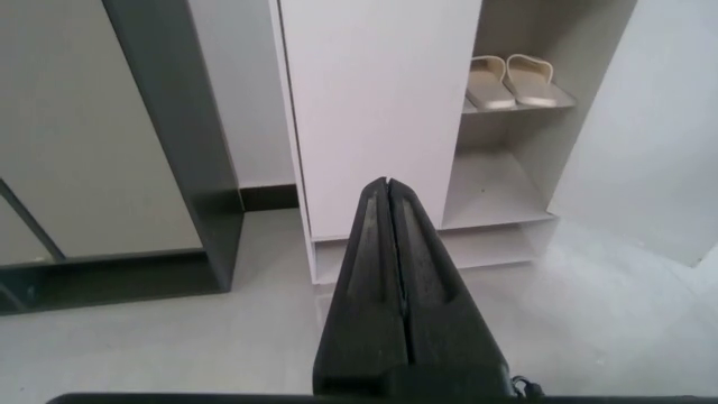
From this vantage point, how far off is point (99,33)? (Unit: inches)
15.2 in
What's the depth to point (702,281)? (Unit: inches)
28.4 in
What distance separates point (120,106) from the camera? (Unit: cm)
43.7 cm
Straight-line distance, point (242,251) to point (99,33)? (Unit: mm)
472 mm
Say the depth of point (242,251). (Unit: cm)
76.5 cm
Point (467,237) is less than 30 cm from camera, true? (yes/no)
no
